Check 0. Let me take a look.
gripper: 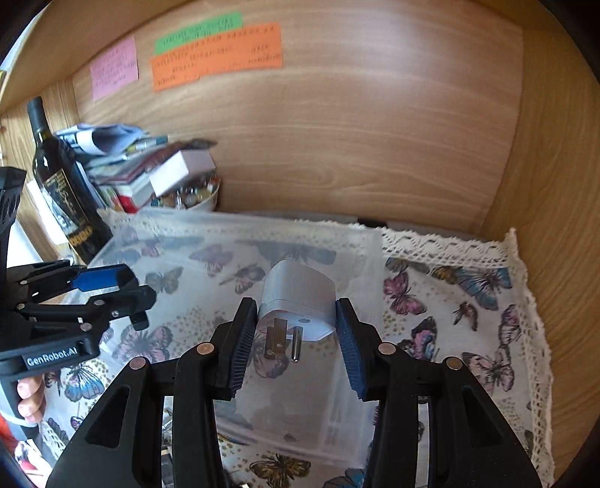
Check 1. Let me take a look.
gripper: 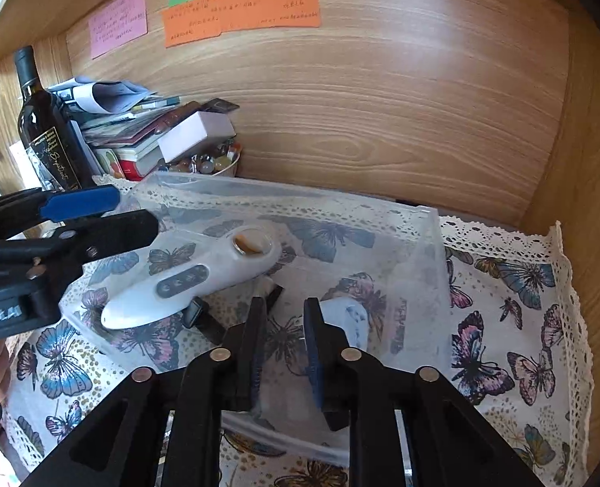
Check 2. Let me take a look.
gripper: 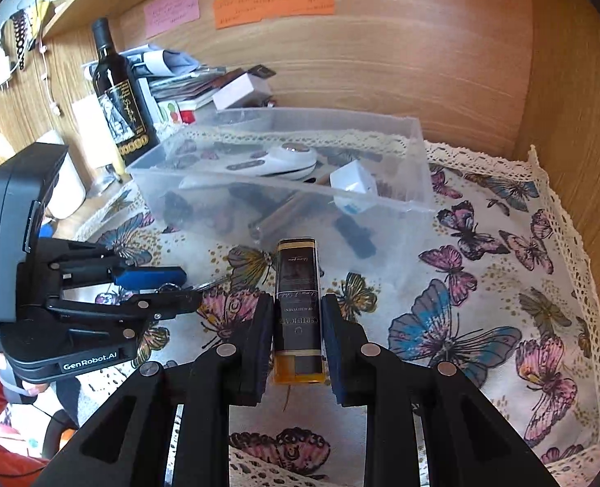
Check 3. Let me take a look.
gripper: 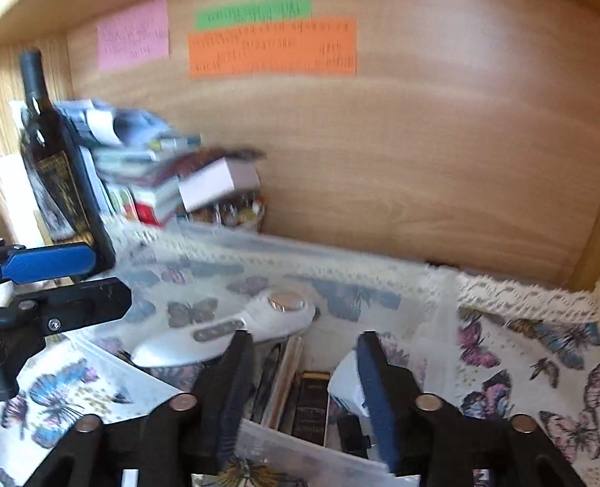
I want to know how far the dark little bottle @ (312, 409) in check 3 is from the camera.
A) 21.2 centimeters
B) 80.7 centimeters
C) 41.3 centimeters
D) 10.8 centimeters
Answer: A)
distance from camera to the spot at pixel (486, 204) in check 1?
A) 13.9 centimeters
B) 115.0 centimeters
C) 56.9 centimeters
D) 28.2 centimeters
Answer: D)
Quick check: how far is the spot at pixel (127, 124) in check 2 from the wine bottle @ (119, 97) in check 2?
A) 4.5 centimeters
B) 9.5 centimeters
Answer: A)
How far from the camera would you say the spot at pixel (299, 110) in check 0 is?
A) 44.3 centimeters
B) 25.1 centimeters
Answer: B)
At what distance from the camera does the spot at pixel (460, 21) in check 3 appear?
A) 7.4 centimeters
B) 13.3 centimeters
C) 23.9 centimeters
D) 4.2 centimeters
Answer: C)
